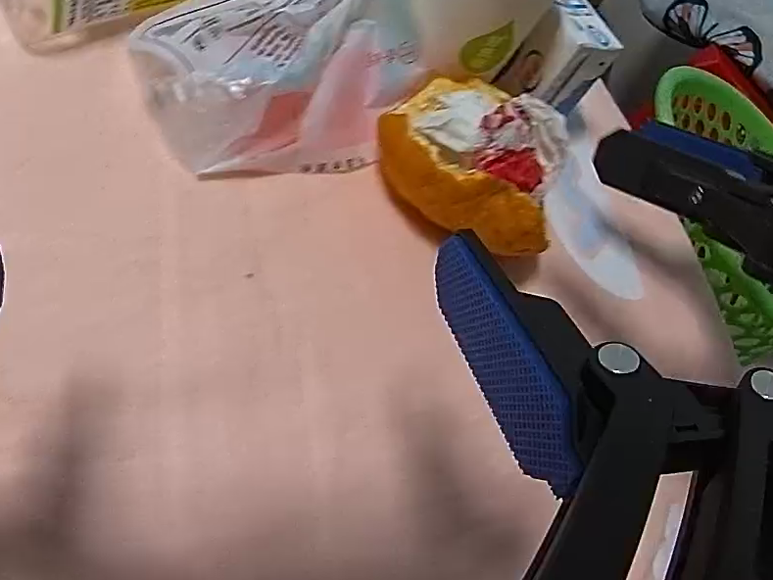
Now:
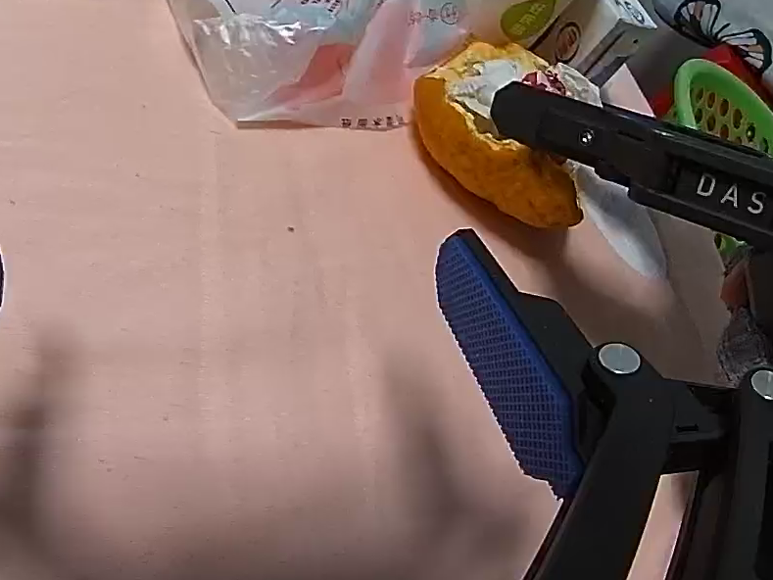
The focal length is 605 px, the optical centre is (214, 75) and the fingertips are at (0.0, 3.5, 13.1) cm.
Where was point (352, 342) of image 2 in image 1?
[307, 380]
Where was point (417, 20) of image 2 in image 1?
[375, 61]
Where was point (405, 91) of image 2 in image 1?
[366, 132]
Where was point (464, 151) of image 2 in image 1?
[429, 183]
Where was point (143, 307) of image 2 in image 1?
[103, 355]
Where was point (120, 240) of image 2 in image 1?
[83, 293]
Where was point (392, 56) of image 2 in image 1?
[350, 99]
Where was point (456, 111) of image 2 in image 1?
[419, 144]
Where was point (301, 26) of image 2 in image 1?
[251, 82]
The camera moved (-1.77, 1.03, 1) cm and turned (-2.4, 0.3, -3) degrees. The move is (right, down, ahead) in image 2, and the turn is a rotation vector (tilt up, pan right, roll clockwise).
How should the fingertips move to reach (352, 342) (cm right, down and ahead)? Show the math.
Match in image 1: (307, 380)
Lens distortion: noticeable, but triangulation still works here
Without the rotation = (307, 380) rotated by (2.4, -0.3, 3) degrees = (287, 353)
Shift in x = 287 - 352 = -65 px
Pixels from centre = 287 - 214 = 73 px
Depth = (focal length * move right - pixels from centre * move ahead) / shift = (605 * (-1.77) - 73 * 1) / (-65) = (-1070.85 - 73) / (-65) = -1143.85 / (-65) = 17.6 cm
Right of the camera ≈ 4.3 cm
Down from the camera ≈ 8.5 cm
From the fingertips = (right, down, depth) - fingertips = (4.3, 8.5, 17.6) - (0.0, 3.5, 13.1) = (4.3, 5.0, 4.5) cm
Between the fingers? no
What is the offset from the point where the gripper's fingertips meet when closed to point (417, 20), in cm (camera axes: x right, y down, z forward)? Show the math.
Match in image 1: (375, 61)
Lens distortion: too large to triangulate
Depth by eye ≈ 24.7 cm
Right of the camera ≈ 8.6 cm
Down from the camera ≈ -2.4 cm
From the fingertips = (right, down, depth) - fingertips = (8.6, -2.4, 24.7) - (0.0, 3.5, 13.1) = (8.6, -5.9, 11.6) cm
Between the fingers? no
